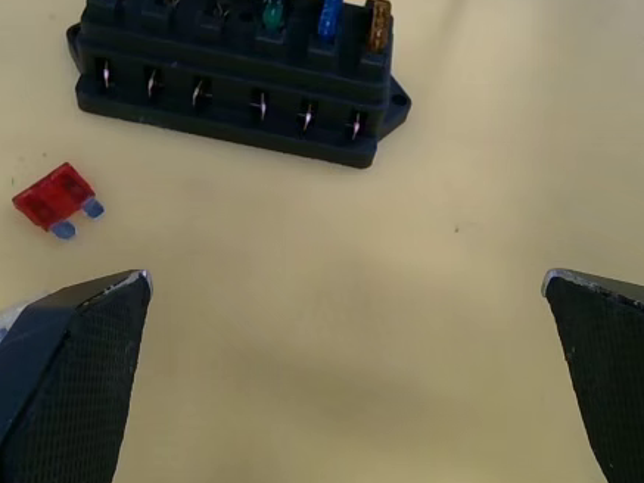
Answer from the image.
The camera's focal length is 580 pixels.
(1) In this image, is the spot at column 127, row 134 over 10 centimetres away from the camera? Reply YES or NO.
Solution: YES
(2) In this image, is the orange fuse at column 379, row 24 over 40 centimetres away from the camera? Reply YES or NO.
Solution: NO
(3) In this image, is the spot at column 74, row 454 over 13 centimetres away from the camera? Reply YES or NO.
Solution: NO
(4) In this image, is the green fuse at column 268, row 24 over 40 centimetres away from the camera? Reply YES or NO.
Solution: NO
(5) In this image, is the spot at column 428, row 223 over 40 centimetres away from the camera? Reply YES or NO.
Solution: NO
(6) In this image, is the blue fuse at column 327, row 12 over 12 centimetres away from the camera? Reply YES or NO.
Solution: YES
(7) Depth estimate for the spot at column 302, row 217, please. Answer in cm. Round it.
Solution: 18 centimetres
